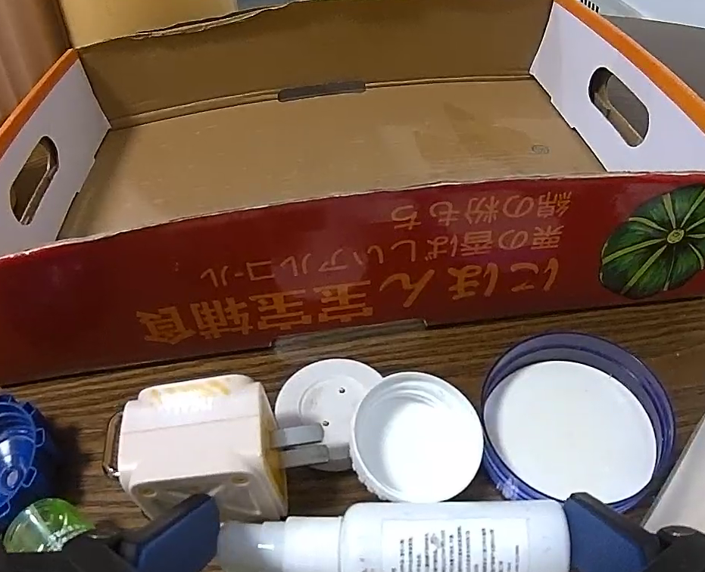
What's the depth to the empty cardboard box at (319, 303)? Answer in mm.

199 mm

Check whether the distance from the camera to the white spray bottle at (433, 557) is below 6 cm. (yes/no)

no

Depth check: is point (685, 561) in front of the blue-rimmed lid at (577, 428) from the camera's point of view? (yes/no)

yes

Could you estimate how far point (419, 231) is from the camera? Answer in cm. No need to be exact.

18 cm

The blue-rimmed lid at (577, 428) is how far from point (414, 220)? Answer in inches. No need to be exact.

4 in

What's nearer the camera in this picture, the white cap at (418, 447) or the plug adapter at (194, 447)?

the plug adapter

